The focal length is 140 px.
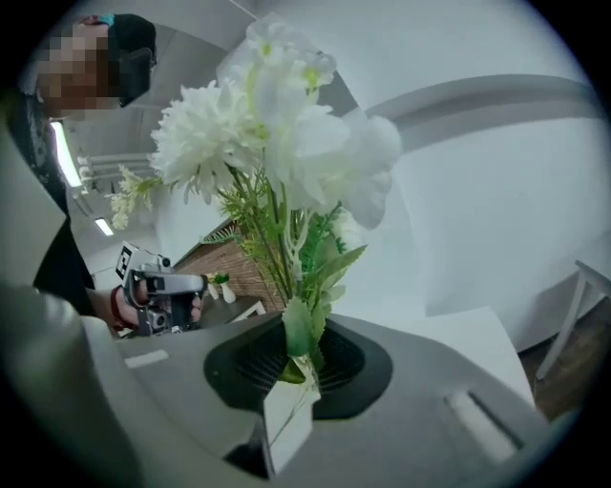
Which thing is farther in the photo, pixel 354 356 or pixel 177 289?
pixel 177 289

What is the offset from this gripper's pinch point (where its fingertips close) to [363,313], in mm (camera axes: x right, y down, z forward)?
(245, 231, 404)

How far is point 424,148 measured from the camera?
0.40m

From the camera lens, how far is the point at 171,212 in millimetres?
1751

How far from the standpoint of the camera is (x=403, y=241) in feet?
1.26

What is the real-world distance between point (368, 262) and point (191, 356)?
1.627 ft

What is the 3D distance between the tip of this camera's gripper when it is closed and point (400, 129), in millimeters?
708

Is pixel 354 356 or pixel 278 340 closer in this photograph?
pixel 354 356

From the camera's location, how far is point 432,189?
422 mm

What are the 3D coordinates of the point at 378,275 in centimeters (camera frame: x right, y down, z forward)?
(25.6, 11.8, 44.9)

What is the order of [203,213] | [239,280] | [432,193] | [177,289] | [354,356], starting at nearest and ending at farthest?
[354,356]
[177,289]
[432,193]
[203,213]
[239,280]

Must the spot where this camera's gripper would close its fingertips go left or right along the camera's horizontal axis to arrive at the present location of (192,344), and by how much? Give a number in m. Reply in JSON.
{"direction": "left", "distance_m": 0.044}

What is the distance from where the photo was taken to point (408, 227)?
0.37 meters

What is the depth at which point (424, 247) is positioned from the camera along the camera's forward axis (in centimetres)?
40.1

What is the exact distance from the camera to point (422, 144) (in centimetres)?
39.7

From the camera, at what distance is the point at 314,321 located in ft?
0.29

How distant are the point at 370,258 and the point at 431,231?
11.04 inches

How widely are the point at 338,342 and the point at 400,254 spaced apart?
43.2cm

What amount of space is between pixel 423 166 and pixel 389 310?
562 millimetres

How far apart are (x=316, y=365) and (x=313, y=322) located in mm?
36

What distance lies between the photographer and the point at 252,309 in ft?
3.54

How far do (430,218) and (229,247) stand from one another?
1441 millimetres

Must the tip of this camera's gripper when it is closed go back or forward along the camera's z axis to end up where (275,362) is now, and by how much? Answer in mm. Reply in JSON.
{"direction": "back", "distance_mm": 32}

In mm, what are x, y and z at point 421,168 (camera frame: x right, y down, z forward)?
(455, -281, 425)

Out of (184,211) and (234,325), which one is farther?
(184,211)

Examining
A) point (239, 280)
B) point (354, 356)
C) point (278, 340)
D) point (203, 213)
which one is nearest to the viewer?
point (354, 356)

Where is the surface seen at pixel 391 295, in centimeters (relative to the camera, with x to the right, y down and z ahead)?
(30.9, 19.1, 43.7)
